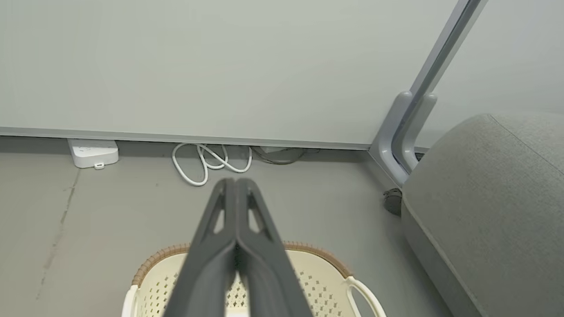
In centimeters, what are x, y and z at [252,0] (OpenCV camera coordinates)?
(-5.4, -28.3, 60.5)

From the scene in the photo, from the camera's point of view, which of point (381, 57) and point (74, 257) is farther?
point (381, 57)

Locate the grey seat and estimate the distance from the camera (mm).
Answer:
(537, 231), 467 mm

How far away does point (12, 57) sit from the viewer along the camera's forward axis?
53.5 cm

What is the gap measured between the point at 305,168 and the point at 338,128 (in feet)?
0.444

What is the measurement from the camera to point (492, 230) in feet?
1.720

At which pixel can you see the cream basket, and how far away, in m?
(357, 314), 0.443 m

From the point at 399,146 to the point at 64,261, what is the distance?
0.826 meters

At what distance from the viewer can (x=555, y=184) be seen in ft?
1.548

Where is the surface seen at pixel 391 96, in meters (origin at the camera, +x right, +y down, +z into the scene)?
(0.260, -0.149, 0.847)

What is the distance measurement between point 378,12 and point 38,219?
757 mm

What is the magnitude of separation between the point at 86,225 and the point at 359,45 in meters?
0.647

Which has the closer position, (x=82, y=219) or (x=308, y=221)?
(x=82, y=219)

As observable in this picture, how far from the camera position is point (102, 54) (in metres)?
0.580

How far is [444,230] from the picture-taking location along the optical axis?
60.4 cm

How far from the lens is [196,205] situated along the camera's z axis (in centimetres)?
69.5

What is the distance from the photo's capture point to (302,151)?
958 millimetres

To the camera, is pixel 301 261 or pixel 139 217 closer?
pixel 301 261

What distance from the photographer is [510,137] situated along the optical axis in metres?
0.549
